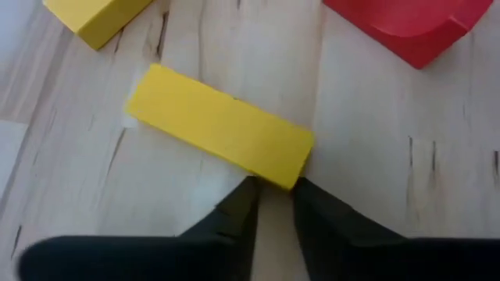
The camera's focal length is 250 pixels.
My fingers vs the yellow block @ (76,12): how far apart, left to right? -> left by 7.7 centimeters
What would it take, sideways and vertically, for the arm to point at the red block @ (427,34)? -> right by 5.0 centimeters / up by 6.1 centimeters
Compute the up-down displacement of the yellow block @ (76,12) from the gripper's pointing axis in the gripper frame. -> up by 7.0 centimeters
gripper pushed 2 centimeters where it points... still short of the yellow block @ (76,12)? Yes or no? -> no
